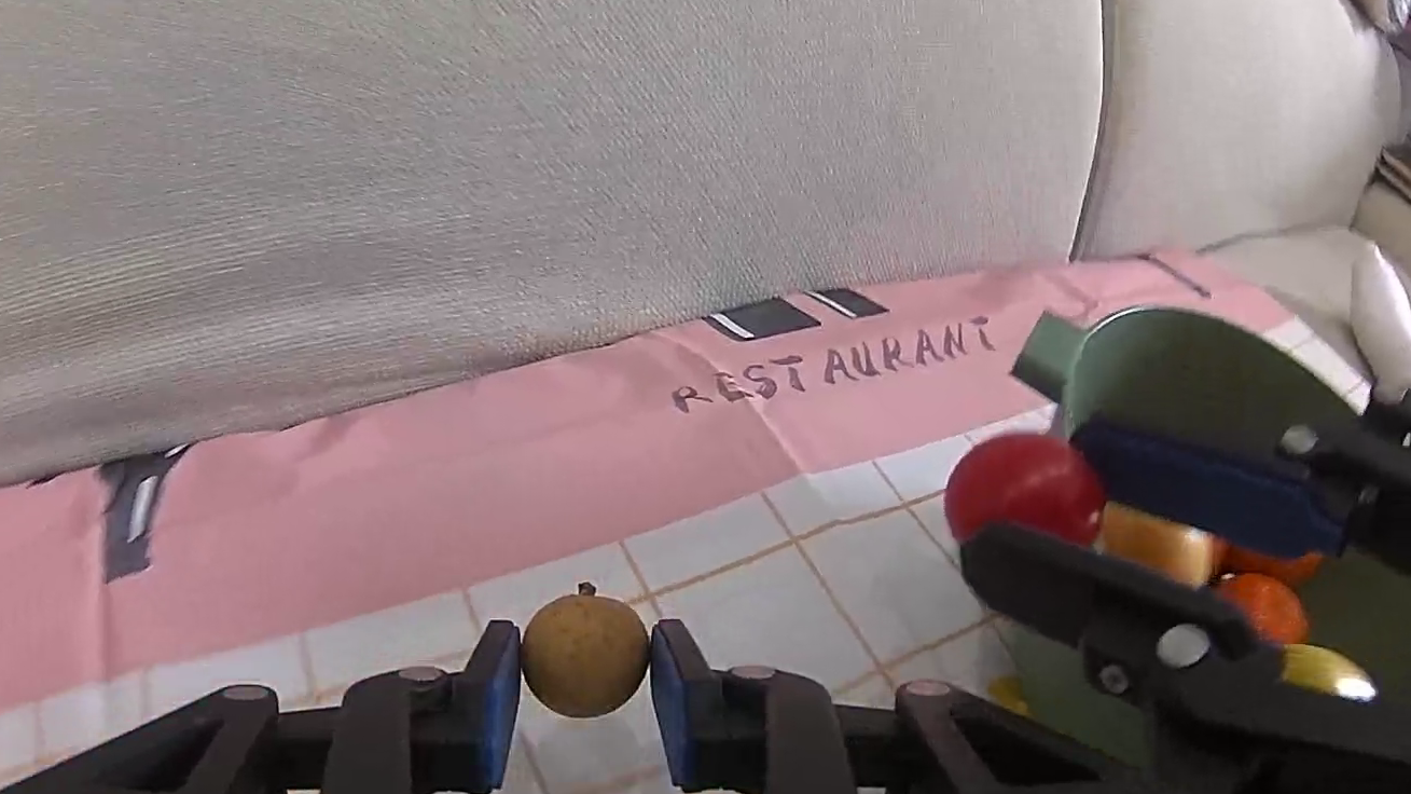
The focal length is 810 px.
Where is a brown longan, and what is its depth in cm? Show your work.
Pixel: (585, 655)
Edges: (552, 711), (616, 599)
Span in the image = sqrt((616 - 552)^2 + (711 - 599)^2) = 129 px
Physical span: about 2.4 cm
Distance from the camera = focal length * physical span / span in the image = 810 * 2.4 / 129 = 15.1 cm
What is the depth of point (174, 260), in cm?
24.8
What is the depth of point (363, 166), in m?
0.260
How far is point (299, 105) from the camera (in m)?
0.241
